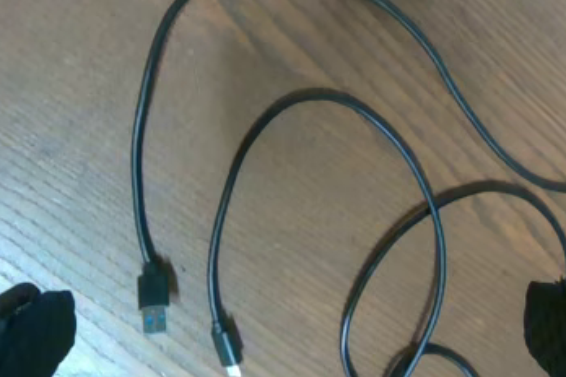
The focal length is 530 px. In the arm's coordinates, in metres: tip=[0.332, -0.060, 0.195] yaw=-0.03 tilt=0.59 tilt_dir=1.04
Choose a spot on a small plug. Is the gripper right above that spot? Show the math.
Small plug: at (155, 288)
Going straight down, the gripper lands at: (184, 205)
Error right in the image ~ -0.015 m
Error up in the image ~ -0.043 m
Image right, in the arm's axes = (cos(yaw), sin(yaw)) = (cos(-0.03), sin(-0.03)) = (1.000, -0.030)
Image up, in the arm's axes = (-sin(yaw), cos(yaw)) = (0.030, 1.000)
Move = error right * image right + error up * image up = -0.015 * (1.000, -0.030) + (-0.043) * (0.030, 1.000) = (-0.016, -0.043) m
New position = tip + move = (0.332, -0.060) + (-0.016, -0.043) = (0.316, -0.103) m
Distance to move = sqrt((-0.016)**2 + (-0.043)**2) = 0.046 m
Lined up (within 0.02 m)? 0.046 >= 0.02, so no
